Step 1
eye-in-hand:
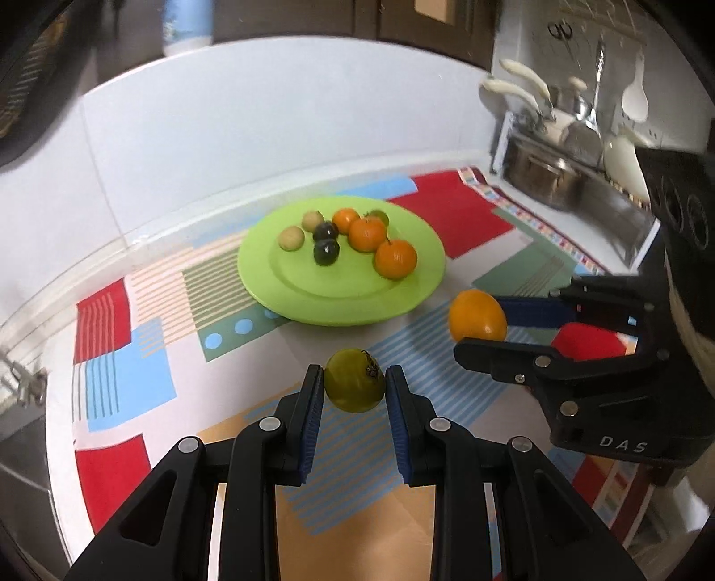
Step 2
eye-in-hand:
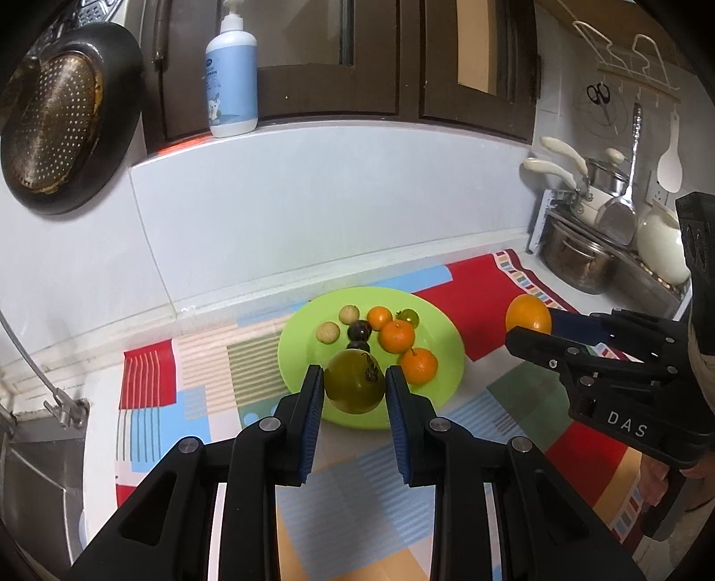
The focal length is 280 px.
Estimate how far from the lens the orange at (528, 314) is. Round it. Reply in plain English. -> The orange at (528, 314) lies at roughly 14 centimeters from the camera.
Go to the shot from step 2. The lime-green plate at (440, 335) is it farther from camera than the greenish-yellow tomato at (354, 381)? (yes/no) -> yes
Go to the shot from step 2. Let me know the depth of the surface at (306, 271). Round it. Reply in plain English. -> The image puts the surface at (306, 271) at a depth of 37 centimeters.
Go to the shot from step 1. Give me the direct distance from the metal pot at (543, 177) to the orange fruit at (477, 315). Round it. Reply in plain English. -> In the real scene, the metal pot at (543, 177) and the orange fruit at (477, 315) are separated by 51 centimeters, point to point.
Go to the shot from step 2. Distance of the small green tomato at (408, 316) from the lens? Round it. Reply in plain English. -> The camera is separated from the small green tomato at (408, 316) by 34 centimeters.
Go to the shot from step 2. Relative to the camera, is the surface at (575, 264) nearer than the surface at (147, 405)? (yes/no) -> no
